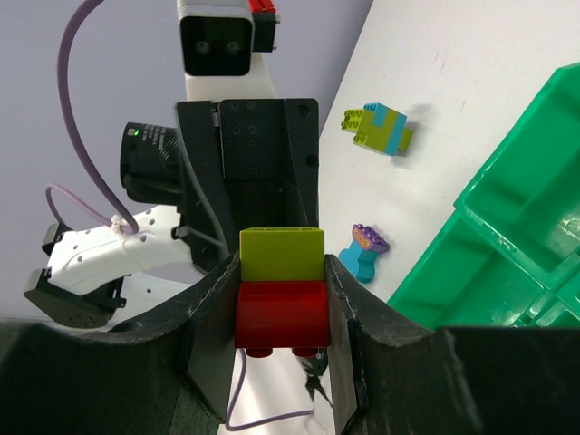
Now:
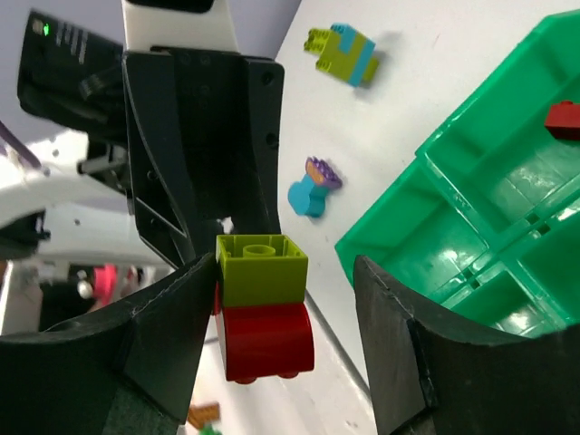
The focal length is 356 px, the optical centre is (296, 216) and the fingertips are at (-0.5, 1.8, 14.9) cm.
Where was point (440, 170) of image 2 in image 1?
[481, 218]
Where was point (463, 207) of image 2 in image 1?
[509, 249]
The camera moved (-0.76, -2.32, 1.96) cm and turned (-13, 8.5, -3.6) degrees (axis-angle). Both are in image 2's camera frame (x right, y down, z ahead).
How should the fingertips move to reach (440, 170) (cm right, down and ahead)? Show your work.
In image 1: (481, 218)
Lens distortion: small
With the camera's turn undone = (481, 218) rotated by (13, -8.5, 3.6) degrees = (423, 148)
Disparity in y = 148 - 170 = -22 px
Pixels from centre = 148 - 216 = -68 px
Depth = (focal length * move down - pixels from centre * move ahead) / disparity = (356 * (-2.32) - (-68) * 1.96) / (-22) = (-825.92 - (-133.28)) / (-22) = -692.64 / (-22) = 31.5 cm
Right of the camera = (x - centre x) * depth / focal length = (440 - 296) * 31.5 / 356 = 12.7 cm
Down from the camera = (y - centre y) * depth / focal length = (170 - 216) * 31.5 / 356 = -4.1 cm
Offset = (right, down, depth) - fingertips = (12.7, -4.1, 31.5) - (-0.5, 1.8, 14.9) = (13.2, -5.9, 16.6) cm
Would the fingertips close on that exact spot? no
